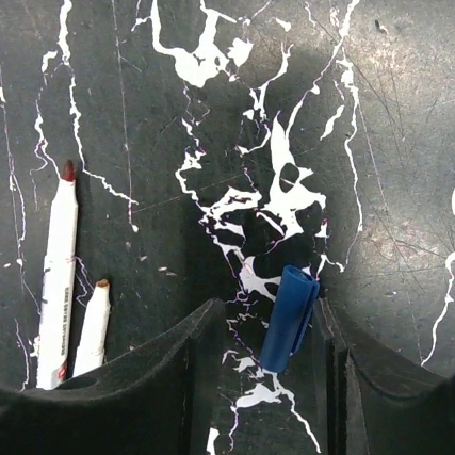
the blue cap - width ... 1.3 centimetres
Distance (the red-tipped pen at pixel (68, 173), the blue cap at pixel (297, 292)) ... 8.7 centimetres
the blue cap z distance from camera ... 14.7 centimetres
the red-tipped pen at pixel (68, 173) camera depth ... 13.8 centimetres
